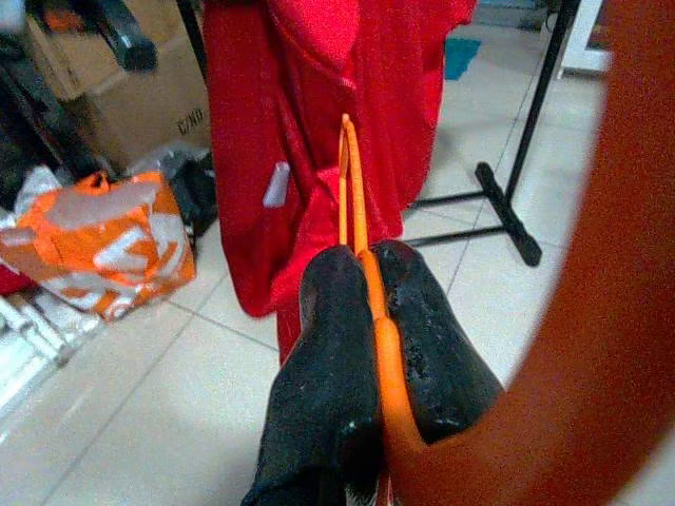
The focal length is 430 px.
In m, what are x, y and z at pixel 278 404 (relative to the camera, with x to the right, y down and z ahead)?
(-0.008, 0.022, 0.060)

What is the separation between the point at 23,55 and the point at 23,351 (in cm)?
66.9

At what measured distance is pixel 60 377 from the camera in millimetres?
968

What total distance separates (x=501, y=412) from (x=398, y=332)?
0.060ft

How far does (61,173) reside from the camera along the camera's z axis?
3.623 feet

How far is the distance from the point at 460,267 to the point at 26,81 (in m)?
1.05

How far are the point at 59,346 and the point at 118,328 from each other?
125mm

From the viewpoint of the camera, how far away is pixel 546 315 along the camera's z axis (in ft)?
0.20

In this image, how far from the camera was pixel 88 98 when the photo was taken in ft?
3.32

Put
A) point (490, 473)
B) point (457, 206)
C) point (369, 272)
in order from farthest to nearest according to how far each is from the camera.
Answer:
point (457, 206), point (369, 272), point (490, 473)

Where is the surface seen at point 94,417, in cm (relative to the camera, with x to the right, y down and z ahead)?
(-50.8, 35.3, 89.1)

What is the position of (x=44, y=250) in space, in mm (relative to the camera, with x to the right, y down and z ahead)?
(-590, 2, 858)

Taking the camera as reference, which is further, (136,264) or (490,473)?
(136,264)

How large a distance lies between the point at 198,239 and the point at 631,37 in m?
1.18

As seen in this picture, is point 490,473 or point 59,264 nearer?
point 490,473

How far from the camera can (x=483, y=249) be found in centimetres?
98.6

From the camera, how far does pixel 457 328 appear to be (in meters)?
0.07

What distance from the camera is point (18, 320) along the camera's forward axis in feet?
3.27

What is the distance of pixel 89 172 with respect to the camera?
109.8 cm

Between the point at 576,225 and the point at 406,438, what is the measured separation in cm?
4.0

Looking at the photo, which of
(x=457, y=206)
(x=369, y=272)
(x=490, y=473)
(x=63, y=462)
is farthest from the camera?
(x=457, y=206)

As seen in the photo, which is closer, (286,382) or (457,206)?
(286,382)

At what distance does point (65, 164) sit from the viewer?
103.4 centimetres
